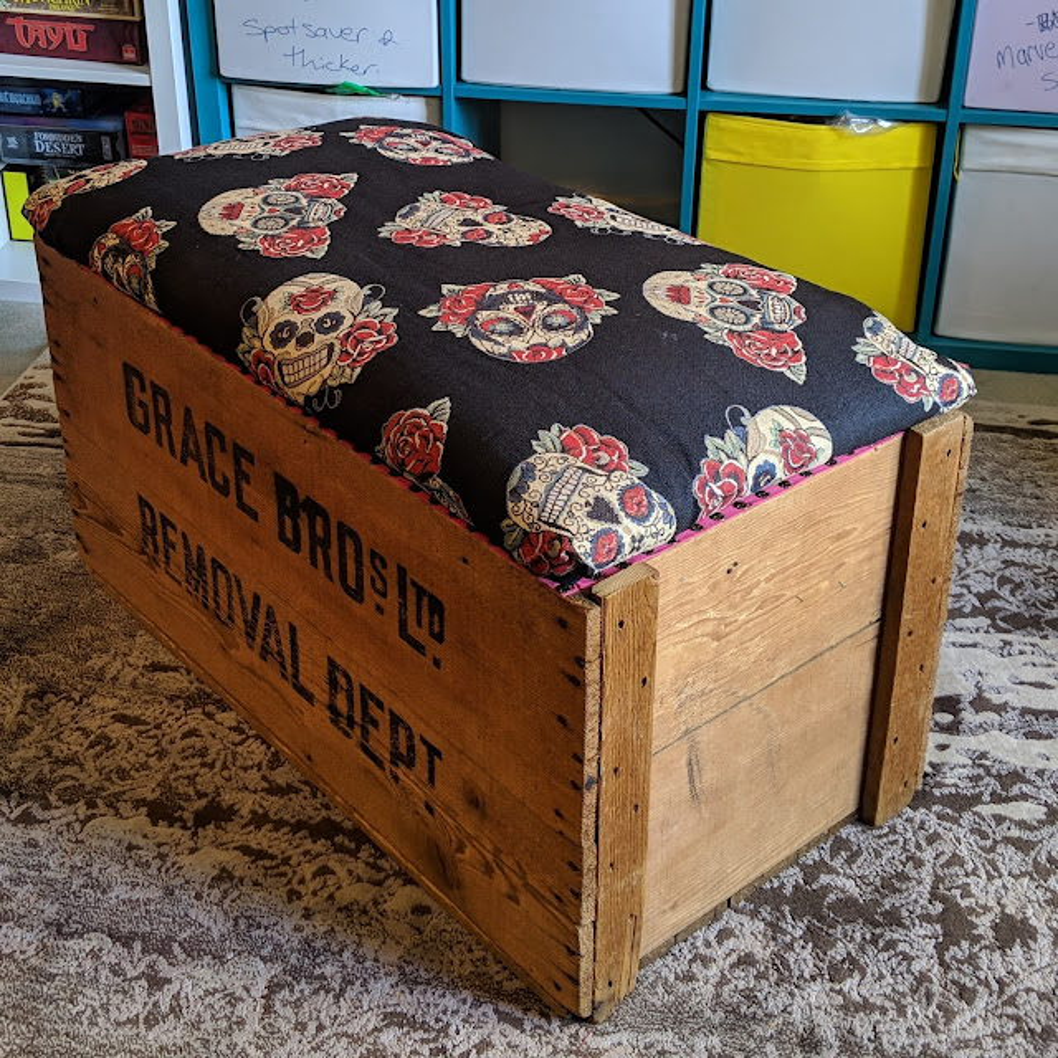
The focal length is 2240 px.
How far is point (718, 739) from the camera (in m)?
2.08
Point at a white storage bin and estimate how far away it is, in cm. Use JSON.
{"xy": [319, 108], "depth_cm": 333.1}
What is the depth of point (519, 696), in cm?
196.2
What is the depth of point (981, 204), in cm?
322.1
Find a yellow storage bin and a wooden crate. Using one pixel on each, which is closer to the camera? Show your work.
Yellow storage bin: at (822, 204), depth: about 325.0 cm
Wooden crate: at (508, 667), depth: about 196.0 cm
Depths: 196.0 < 325.0
Closer to the camera: wooden crate
